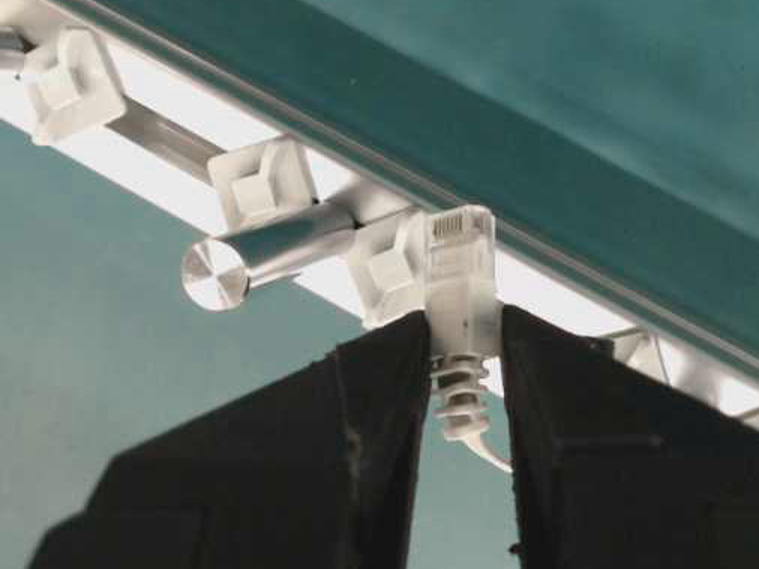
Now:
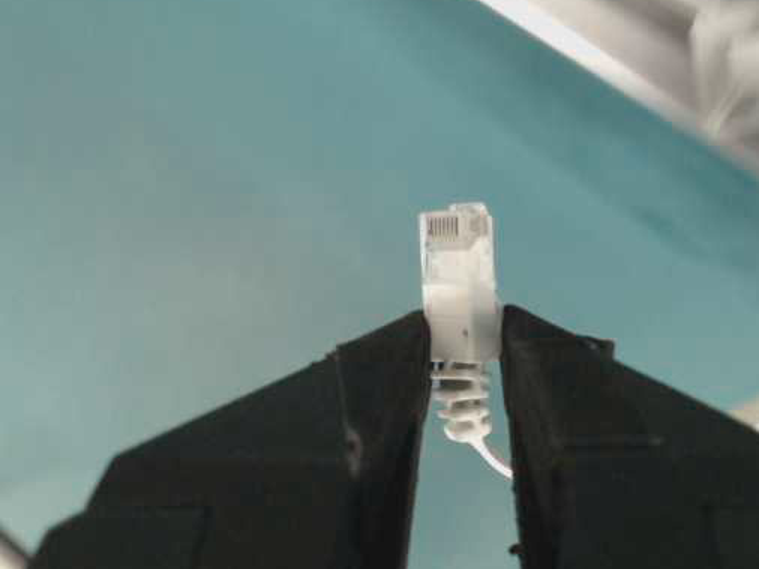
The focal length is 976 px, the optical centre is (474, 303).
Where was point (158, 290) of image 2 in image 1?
out of view
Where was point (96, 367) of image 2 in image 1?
out of view
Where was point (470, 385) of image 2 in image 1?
moved
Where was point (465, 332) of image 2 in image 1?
moved
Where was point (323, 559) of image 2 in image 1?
on the gripper
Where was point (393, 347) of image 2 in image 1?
on the gripper
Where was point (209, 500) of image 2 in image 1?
on the gripper
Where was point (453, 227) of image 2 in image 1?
moved
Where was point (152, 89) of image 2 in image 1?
out of view
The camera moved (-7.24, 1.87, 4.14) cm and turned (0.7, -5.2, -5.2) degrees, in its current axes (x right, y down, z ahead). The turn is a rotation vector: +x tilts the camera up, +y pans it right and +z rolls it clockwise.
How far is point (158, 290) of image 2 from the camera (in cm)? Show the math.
In image 1: out of view, so can't triangulate
Depth ≈ 26.0 cm
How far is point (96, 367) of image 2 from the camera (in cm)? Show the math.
In image 1: out of view, so can't triangulate
Depth ≈ 27.0 cm
